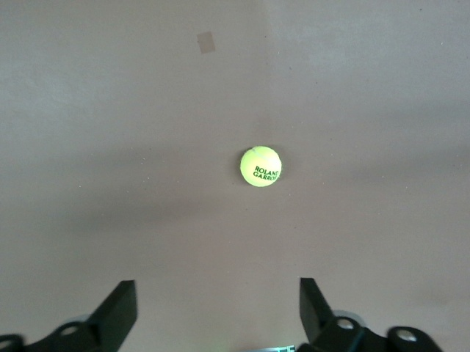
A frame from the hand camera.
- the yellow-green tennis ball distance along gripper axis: 29.4 cm.
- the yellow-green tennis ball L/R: Right.
